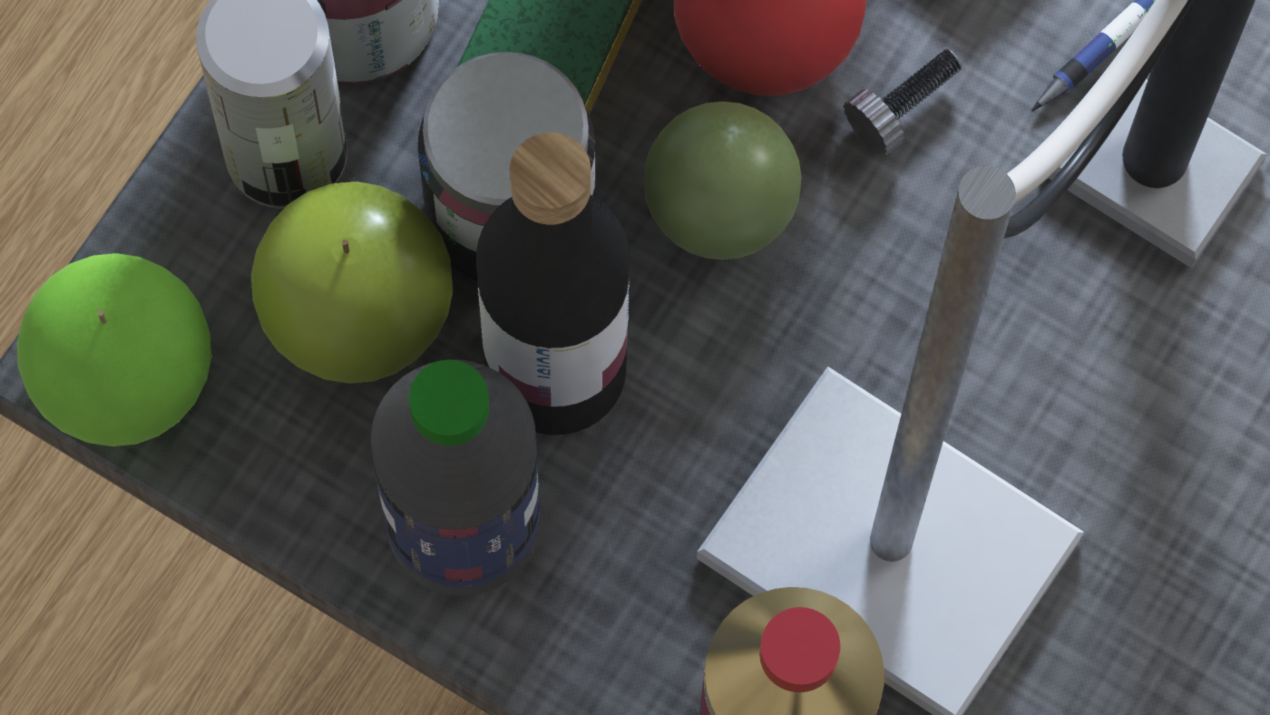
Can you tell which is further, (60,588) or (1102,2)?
(60,588)

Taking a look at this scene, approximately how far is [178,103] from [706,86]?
891 mm

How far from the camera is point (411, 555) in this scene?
155.1cm

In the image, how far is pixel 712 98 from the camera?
1658mm

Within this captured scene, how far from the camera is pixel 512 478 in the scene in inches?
58.03

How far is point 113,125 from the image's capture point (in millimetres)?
2481

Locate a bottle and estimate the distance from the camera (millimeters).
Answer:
(457, 476), 1459 millimeters

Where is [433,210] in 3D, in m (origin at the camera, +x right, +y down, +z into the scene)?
(-0.084, -0.061, 1.582)

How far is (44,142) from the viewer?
247.6 cm

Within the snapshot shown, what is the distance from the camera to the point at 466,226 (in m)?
1.564

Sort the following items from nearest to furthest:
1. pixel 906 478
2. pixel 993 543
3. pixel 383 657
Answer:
pixel 906 478 < pixel 993 543 < pixel 383 657

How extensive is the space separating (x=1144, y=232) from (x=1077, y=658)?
189mm

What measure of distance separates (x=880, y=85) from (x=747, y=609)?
0.958ft

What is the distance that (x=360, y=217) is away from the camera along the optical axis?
1558 millimetres

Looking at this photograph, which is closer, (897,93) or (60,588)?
(897,93)

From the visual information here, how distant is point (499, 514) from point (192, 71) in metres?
1.060

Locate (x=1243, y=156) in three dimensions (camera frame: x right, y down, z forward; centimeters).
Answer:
(26.2, -8.6, 163.6)

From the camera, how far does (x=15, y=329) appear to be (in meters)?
2.435
